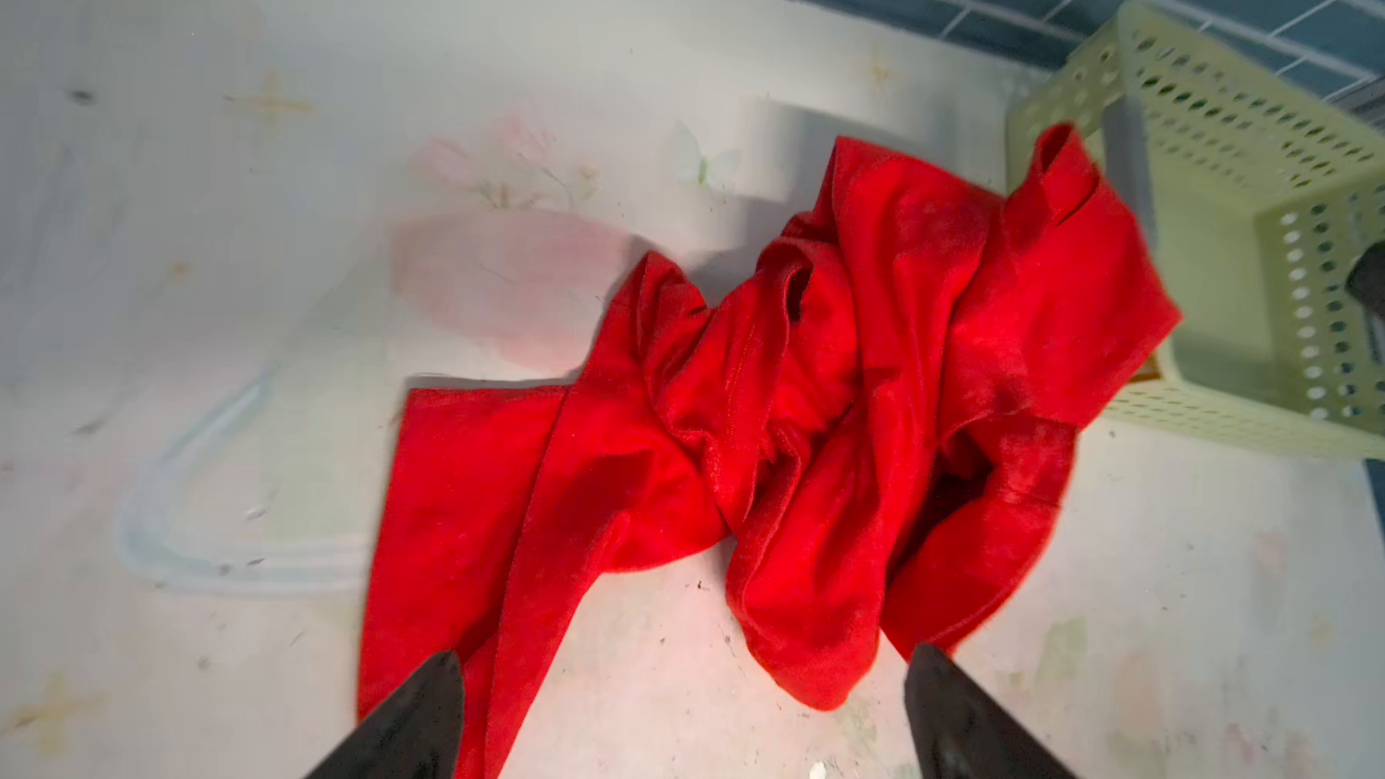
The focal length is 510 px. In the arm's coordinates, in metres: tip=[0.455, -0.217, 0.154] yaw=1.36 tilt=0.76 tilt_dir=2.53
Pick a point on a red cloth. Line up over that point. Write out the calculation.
Red cloth: at (850, 417)
Going straight down, the gripper lands at: (586, 546)
Error right in the picture ≈ 0.116 m
Error up in the picture ≈ 0.049 m
Picture right, in the arm's axes = (cos(yaw), sin(yaw)) = (cos(1.36), sin(1.36)) = (0.209, 0.978)
Picture up, in the arm's axes = (-sin(yaw), cos(yaw)) = (-0.978, 0.209)
Move = error right * picture right + error up * picture up = 0.116 * (0.209, 0.978) + 0.049 * (-0.978, 0.209) = (-0.024, 0.124) m
New position = tip + move = (0.455, -0.217) + (-0.024, 0.124) = (0.431, -0.093) m
Distance to move = sqrt((-0.024)^2 + 0.124^2) = 0.126 m
Lined up before moving (within 0.02 m)? 0.126 >= 0.02, so no
